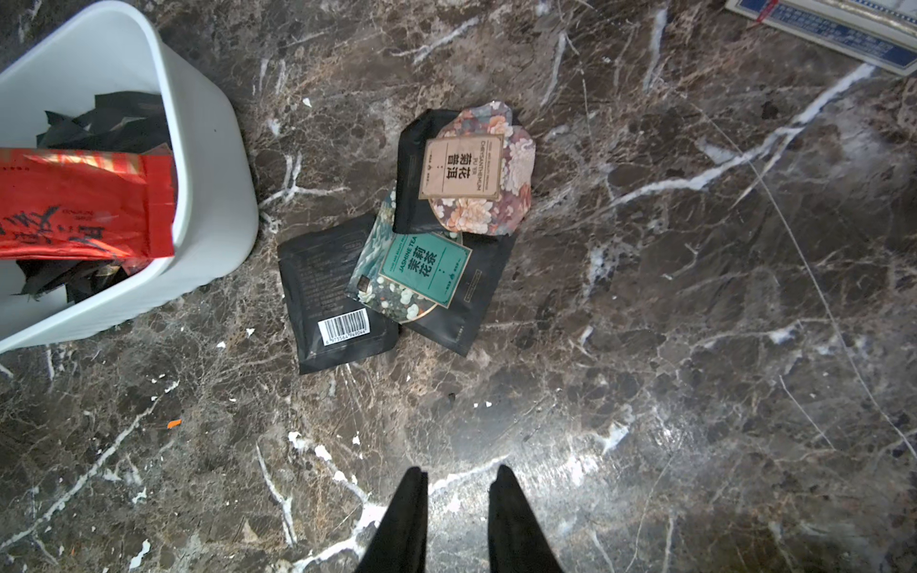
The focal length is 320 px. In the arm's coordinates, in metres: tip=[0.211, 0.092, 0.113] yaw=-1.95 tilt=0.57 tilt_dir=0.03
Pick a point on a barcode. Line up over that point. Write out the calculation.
Barcode: at (344, 328)
Where the gripper would land: (497, 392)
Gap right in the image ≈ -0.103 m
Gap up in the image ≈ 0.035 m
Image right, in the arm's axes = (cos(yaw), sin(yaw)) = (cos(-1.95), sin(-1.95)) = (-0.370, -0.929)
Image up, in the arm's axes = (-sin(yaw), cos(yaw)) = (0.929, -0.370)
Move = gap right × image right + gap up × image up = -0.103 × (-0.370, -0.929) + 0.035 × (0.929, -0.370) = (0.071, 0.083) m
New position = tip + move = (0.211, 0.092) + (0.071, 0.083) = (0.282, 0.175) m
Distance to move = √(0.071² + 0.083²) = 0.109 m
Lined up already (within 0.02 m)? 0.109 ≥ 0.02, so no
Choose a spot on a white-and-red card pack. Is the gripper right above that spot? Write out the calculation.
White-and-red card pack: at (833, 25)
Where the gripper would land: (497, 392)
Gap right in the image ≈ 0.166 m
Gap up in the image ≈ 0.178 m
Image right, in the arm's axes = (cos(yaw), sin(yaw)) = (cos(-1.95), sin(-1.95)) = (-0.370, -0.929)
Image up, in the arm's axes = (-sin(yaw), cos(yaw)) = (0.929, -0.370)
Move = gap right × image right + gap up × image up = 0.166 × (-0.370, -0.929) + 0.178 × (0.929, -0.370) = (0.104, -0.220) m
New position = tip + move = (0.211, 0.092) + (0.104, -0.220) = (0.315, -0.128) m
Distance to move = √(0.104² + (-0.220)²) = 0.243 m
Lined up (within 0.02 m)? 0.243 ≥ 0.02, so no
